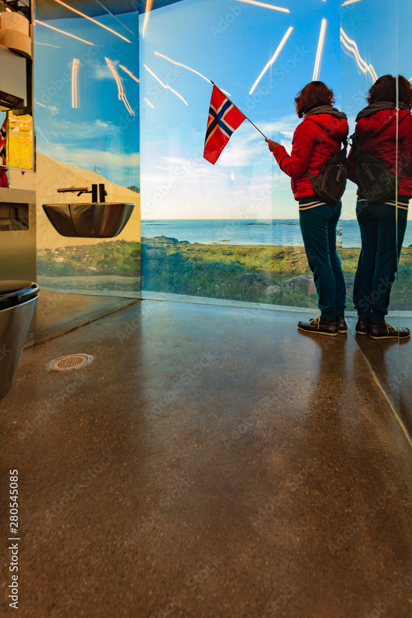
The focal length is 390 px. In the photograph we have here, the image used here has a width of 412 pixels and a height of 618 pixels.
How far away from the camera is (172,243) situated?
14.4 feet

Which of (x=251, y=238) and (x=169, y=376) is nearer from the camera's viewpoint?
(x=169, y=376)

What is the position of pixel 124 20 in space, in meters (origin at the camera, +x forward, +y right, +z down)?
(3.86, -0.81, -2.87)

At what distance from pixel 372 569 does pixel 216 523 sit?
42cm

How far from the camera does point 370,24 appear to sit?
2.35 m

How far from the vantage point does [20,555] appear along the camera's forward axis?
102 cm

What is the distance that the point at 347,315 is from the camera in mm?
3631

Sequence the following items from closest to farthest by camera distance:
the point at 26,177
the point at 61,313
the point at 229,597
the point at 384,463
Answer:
1. the point at 229,597
2. the point at 384,463
3. the point at 26,177
4. the point at 61,313

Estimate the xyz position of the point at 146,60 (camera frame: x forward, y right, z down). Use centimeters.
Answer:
(415, -64, -266)

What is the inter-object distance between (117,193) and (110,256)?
640 mm

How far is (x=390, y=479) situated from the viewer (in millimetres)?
1318

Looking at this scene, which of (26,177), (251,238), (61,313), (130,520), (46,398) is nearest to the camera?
(130,520)

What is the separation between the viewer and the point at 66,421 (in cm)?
173

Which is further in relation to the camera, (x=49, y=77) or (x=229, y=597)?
(x=49, y=77)

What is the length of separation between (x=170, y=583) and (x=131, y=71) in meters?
4.44

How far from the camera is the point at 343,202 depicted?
3.30 metres

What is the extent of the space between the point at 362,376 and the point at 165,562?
1.61 m

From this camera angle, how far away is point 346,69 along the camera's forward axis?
3.26 metres

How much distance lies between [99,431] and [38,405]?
16.7 inches

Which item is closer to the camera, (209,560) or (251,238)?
(209,560)

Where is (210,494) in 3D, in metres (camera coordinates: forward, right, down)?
(1.25, 0.01, 0.60)

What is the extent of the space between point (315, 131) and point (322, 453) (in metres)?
2.20

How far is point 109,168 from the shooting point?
373 cm
